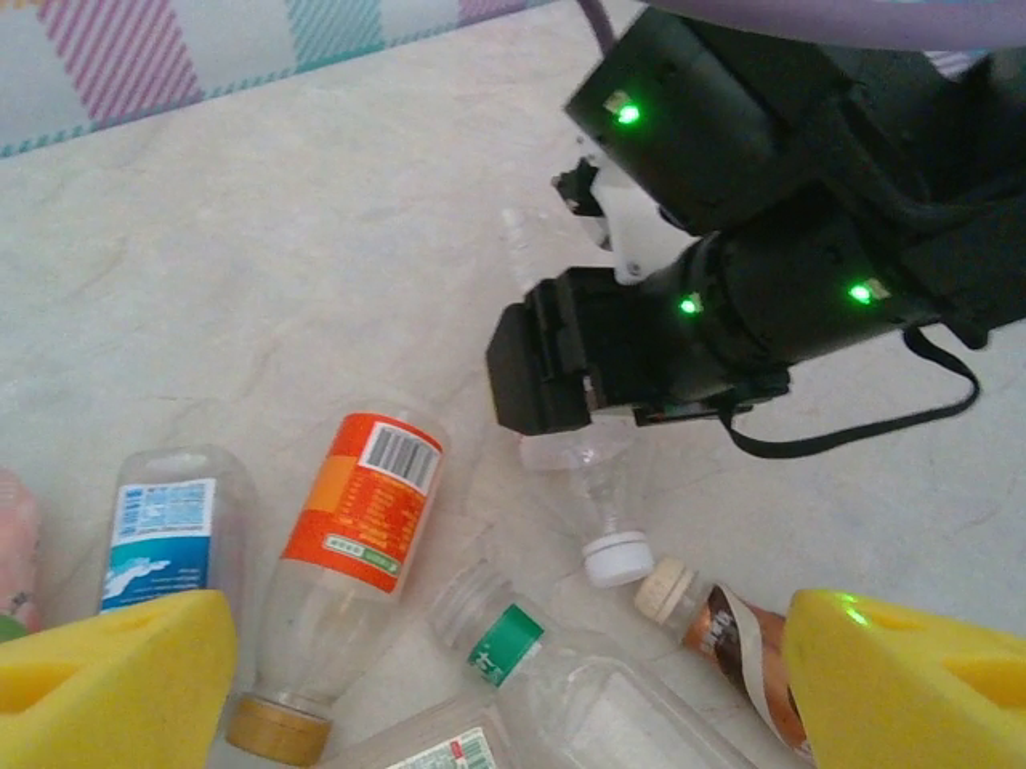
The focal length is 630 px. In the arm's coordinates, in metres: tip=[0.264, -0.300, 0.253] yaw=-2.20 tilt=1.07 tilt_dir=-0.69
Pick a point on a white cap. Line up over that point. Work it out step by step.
White cap: at (618, 559)
Spot straight below the gripper: (450, 744)
Offset right in the image ~ 0.075 m
Offset up in the image ~ 0.078 m
Image right, in the arm's axes = (cos(yaw), sin(yaw)) = (cos(-2.20), sin(-2.20)) = (-0.589, -0.808)
Image up, in the arm's axes = (-sin(yaw), cos(yaw)) = (0.808, -0.589)
Move = offset right * image right + offset up * image up = 0.075 * (-0.589, -0.808) + 0.078 * (0.808, -0.589) = (0.019, -0.107) m
Goal = tip + move = (0.264, -0.300) + (0.019, -0.107) = (0.283, -0.407) m
Length of the move = sqrt(0.019**2 + (-0.107)**2) = 0.109 m
Lined up before moving (within 0.02 m)? 0.109 >= 0.02, so no
